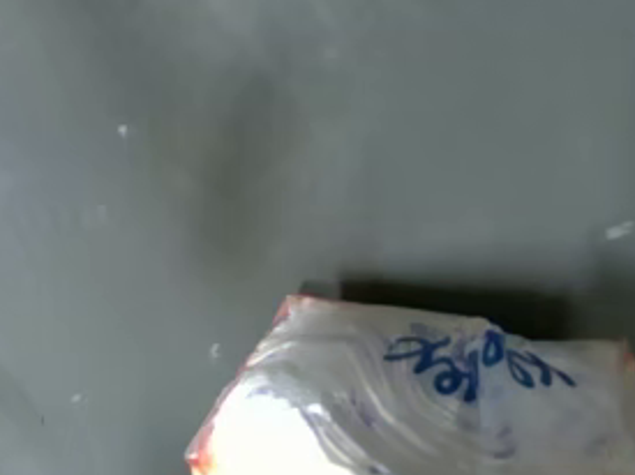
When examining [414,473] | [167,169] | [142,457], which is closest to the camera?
[414,473]

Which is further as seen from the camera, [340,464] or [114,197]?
[114,197]

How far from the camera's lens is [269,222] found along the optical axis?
8.8 cm

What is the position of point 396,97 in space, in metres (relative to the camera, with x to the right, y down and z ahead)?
(0.008, -0.015, 0.078)

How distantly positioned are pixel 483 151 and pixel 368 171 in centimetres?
1.3

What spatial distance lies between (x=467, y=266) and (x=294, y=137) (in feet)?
0.079

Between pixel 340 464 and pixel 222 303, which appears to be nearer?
pixel 340 464

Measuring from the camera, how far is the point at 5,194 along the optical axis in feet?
0.315

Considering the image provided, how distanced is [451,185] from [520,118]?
11 millimetres

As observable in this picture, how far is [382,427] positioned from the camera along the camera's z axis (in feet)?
0.235

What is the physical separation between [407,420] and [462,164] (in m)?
0.027

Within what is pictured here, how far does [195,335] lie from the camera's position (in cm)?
9.8

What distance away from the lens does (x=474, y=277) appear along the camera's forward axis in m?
0.085

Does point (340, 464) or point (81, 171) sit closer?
point (340, 464)

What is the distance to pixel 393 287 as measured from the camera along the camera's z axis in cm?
8.8

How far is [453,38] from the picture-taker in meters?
0.074

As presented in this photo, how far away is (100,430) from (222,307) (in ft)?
0.096

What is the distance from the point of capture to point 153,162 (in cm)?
8.9

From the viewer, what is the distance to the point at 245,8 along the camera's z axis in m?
0.078

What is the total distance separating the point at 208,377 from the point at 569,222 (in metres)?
0.051

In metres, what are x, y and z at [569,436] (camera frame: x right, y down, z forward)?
(0.024, 0.019, 0.068)

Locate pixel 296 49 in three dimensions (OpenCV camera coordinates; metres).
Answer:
(-0.002, -0.019, 0.079)

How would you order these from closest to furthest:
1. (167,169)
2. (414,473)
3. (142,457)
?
(414,473) → (167,169) → (142,457)
